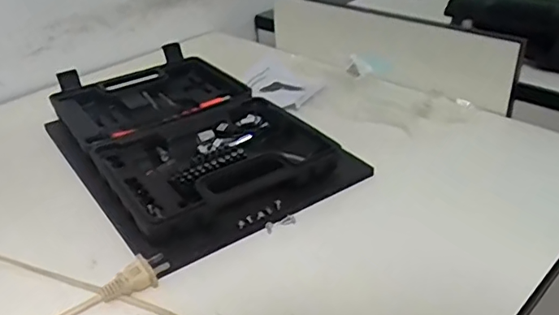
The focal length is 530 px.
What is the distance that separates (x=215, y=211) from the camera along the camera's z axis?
0.472m

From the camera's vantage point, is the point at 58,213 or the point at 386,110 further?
the point at 386,110

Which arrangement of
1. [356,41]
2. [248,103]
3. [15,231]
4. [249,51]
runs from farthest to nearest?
[249,51] → [356,41] → [248,103] → [15,231]

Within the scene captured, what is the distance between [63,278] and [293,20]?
55.4 centimetres

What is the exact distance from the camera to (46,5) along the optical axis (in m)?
0.776

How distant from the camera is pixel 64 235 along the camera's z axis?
1.613ft

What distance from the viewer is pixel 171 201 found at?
481 millimetres

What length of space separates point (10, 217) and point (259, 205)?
247 mm

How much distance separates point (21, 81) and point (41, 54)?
0.050m

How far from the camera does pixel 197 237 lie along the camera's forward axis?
0.454 meters

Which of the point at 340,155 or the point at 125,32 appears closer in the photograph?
the point at 340,155

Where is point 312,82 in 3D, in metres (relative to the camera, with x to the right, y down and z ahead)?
(0.047, -0.107, 0.755)

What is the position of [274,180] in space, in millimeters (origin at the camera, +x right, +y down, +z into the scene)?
(-5, 22, 506)

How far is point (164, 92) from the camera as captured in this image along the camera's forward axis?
0.699m

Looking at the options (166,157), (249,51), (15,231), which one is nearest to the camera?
(15,231)

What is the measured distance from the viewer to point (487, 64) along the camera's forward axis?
678 millimetres

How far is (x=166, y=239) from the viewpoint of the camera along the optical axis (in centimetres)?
44.3

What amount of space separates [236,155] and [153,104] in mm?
203

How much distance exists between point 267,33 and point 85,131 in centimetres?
51.1

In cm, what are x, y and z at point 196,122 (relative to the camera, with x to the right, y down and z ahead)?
(-9.2, -3.9, 58.6)

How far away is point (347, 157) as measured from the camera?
55.1 cm

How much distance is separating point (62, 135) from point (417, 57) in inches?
18.97

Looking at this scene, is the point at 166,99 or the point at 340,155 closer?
the point at 340,155
